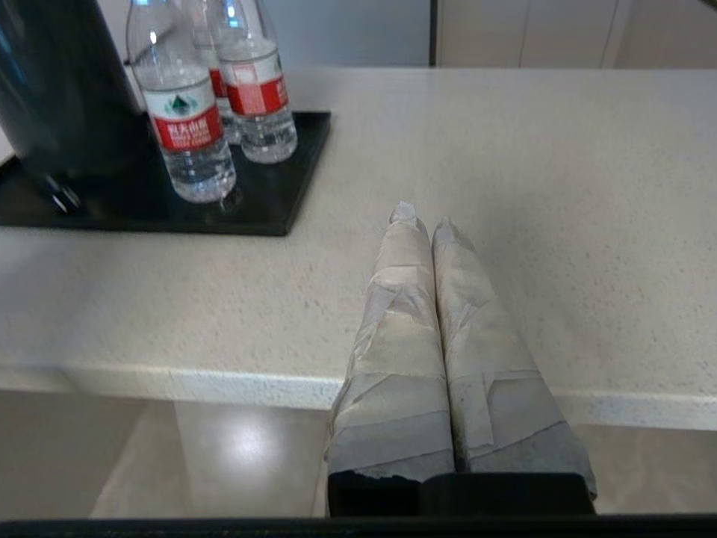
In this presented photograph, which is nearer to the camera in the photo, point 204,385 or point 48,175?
point 204,385

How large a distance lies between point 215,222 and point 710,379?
0.417 metres

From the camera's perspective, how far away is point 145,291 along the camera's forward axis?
39.1 cm

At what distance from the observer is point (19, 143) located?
507 mm

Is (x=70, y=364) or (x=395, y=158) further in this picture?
(x=395, y=158)

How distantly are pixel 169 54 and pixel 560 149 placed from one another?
40.6 cm

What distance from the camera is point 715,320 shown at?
347mm

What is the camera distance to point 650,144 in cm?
52.6

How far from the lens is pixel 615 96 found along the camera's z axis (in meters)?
0.613

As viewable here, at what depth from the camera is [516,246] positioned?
1.367 feet

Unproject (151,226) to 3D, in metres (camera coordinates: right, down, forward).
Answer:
(-0.183, -0.037, 0.438)

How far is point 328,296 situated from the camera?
381 mm

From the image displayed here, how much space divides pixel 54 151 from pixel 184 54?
193mm

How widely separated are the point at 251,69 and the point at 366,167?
146mm

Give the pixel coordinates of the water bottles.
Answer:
(189, 113)

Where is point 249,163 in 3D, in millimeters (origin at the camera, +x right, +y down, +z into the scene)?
(-115, -113, 523)

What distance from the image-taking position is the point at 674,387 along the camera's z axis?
31.1cm
